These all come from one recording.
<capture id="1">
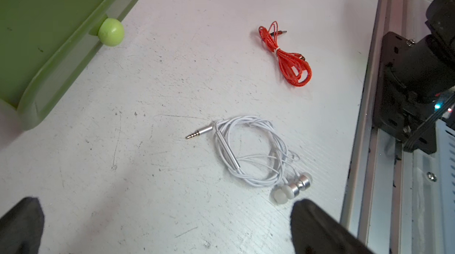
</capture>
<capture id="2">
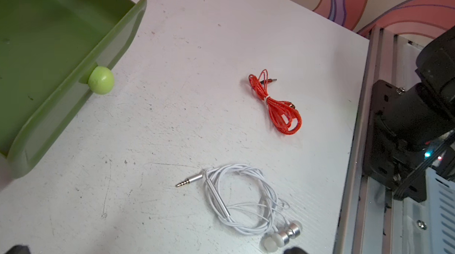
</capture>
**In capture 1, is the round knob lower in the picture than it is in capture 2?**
no

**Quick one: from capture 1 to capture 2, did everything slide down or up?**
down

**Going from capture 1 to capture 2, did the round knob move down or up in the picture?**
down

